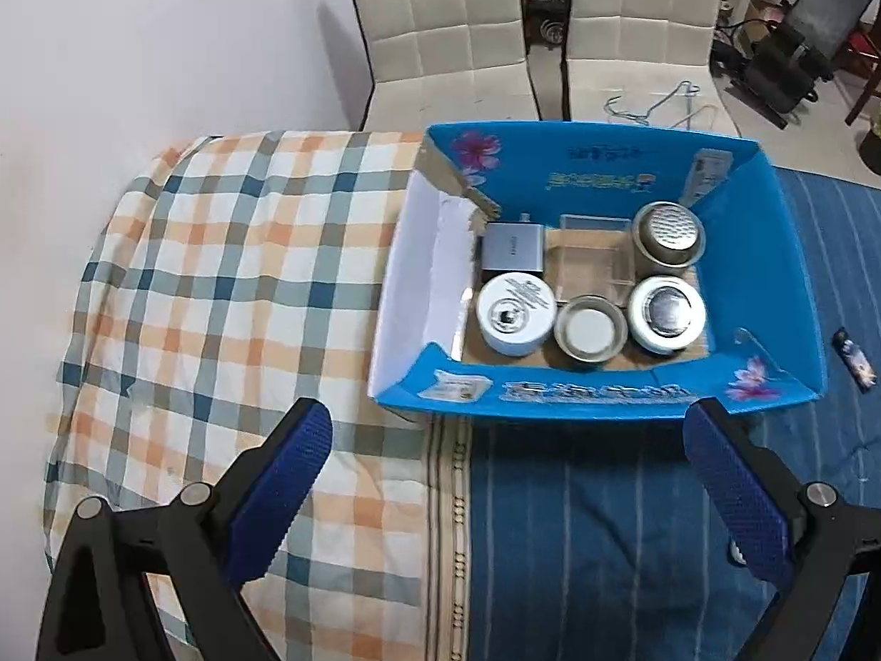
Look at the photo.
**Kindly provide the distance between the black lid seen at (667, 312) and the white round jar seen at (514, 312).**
about 13.7 cm

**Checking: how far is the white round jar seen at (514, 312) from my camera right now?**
about 37.0 cm

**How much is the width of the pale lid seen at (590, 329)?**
about 6.4 cm

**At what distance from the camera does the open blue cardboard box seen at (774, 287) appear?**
about 32.3 cm

